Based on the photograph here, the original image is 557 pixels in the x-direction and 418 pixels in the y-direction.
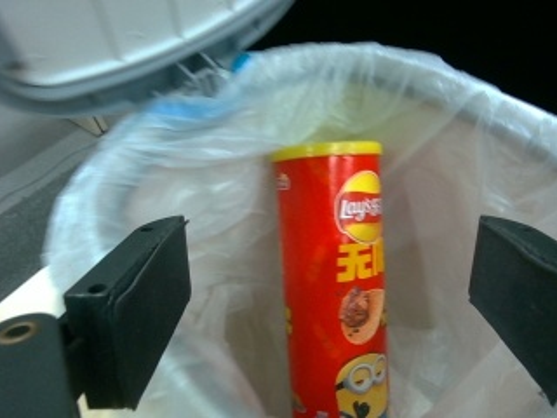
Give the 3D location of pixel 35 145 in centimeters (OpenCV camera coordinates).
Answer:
(-101.2, -26.5, 162.8)

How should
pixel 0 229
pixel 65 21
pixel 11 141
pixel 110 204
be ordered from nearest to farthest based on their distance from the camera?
pixel 65 21 < pixel 110 204 < pixel 0 229 < pixel 11 141

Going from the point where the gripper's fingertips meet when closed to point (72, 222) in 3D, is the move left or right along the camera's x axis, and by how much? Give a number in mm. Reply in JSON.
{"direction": "left", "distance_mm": 105}

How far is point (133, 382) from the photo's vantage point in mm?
72

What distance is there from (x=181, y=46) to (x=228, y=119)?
43 millimetres

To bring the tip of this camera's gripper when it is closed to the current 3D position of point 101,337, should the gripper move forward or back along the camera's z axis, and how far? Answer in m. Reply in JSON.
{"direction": "back", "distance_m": 0.047}

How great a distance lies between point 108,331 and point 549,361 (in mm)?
81

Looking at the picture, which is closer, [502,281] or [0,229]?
[502,281]

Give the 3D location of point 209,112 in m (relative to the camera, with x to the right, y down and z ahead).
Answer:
(-0.036, -0.051, 0.203)

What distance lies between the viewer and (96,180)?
6.95 inches

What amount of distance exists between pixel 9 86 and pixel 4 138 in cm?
189.6

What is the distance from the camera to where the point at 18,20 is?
137 millimetres

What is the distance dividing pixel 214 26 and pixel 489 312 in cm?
18.2

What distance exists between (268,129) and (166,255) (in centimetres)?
15.1

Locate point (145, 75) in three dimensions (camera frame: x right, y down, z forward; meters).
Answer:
(-0.063, -0.063, 0.183)

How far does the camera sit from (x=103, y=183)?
0.177 metres

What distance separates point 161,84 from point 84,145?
62.96 inches

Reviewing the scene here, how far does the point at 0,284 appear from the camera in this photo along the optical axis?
3.932 ft

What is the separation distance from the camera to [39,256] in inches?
49.18

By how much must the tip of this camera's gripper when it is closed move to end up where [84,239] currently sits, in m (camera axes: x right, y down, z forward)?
(-0.097, 0.005, 0.049)

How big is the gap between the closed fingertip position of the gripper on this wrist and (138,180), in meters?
0.115

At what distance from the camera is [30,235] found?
4.297 feet

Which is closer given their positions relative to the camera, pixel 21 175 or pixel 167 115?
pixel 167 115

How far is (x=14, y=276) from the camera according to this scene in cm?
121.4

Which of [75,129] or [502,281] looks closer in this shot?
[502,281]

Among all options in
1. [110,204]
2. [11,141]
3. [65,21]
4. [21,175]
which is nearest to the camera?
[65,21]

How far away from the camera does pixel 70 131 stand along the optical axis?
167.0cm
